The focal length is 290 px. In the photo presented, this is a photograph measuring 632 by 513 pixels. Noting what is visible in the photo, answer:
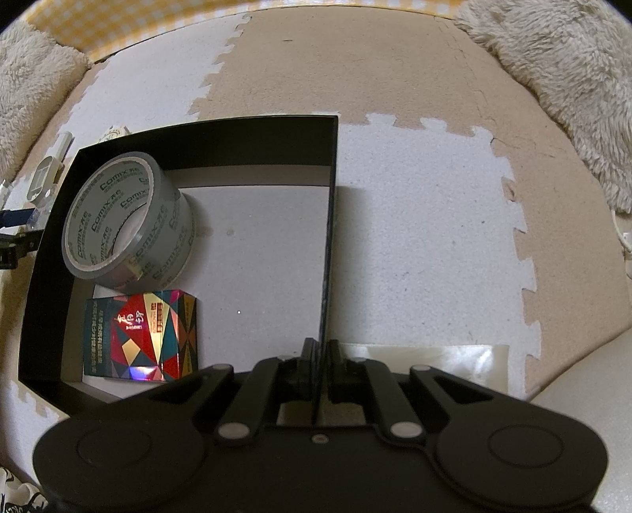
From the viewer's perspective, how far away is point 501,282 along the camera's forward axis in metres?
0.173

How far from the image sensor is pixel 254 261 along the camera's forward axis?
0.181 metres

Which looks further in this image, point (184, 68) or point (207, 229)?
point (184, 68)

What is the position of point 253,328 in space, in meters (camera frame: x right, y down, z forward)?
(-0.042, 0.032, 0.170)

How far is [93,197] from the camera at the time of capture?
156 millimetres

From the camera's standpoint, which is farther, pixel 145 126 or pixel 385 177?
pixel 145 126

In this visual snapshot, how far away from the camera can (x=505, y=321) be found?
165 mm

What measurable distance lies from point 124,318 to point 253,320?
0.277 ft

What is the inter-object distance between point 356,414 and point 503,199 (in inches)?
7.29

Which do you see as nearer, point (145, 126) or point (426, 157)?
point (426, 157)

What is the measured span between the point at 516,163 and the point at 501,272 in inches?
4.23

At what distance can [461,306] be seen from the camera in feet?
0.556

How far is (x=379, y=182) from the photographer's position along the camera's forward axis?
19.7 centimetres

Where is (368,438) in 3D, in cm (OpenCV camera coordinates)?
(0.9, 3.4, 5.3)

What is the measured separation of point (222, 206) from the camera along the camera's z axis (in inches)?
7.66

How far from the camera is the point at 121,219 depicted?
19.0cm

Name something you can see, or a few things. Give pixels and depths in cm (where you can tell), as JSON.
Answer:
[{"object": "tape roll", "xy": [126, 220], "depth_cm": 19.5}, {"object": "plastic sheet", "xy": [434, 359]}, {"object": "black box", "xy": [329, 195]}, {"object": "colourful small carton", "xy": [142, 336], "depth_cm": 14.8}]

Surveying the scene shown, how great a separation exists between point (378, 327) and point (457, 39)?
0.380 m
